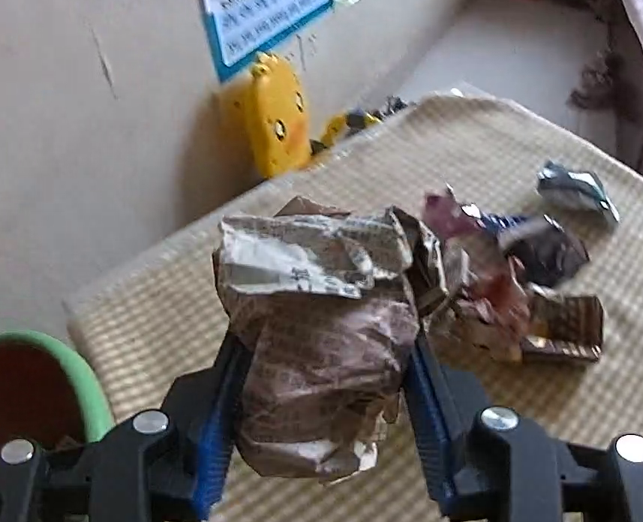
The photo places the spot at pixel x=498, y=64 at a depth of 147.7 centimeters.
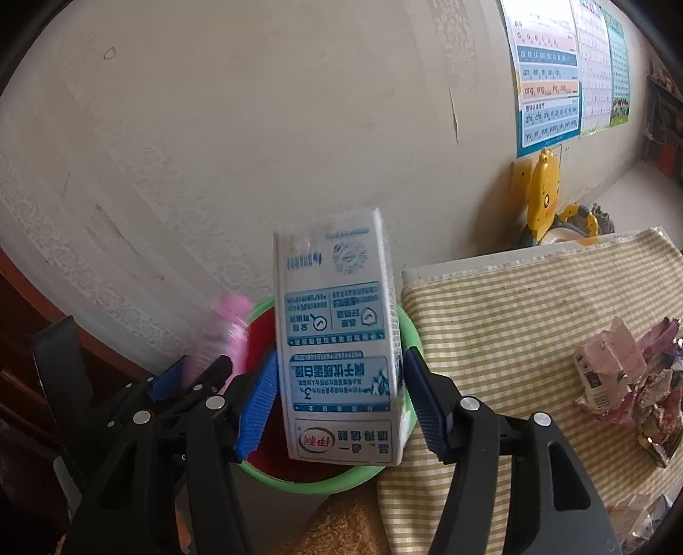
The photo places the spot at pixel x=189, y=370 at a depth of 19.7 centimeters.
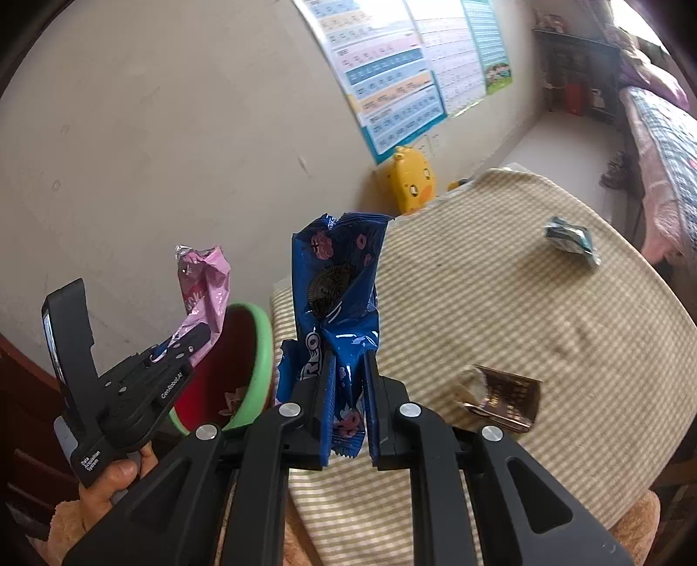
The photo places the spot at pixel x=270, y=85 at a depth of 41.9 centimeters.
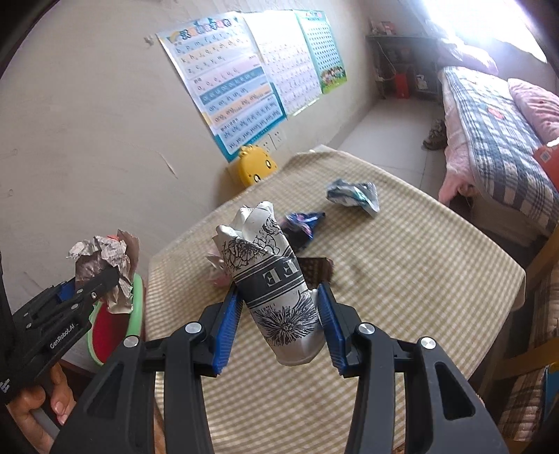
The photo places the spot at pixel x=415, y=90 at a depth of 150.9 centimeters.
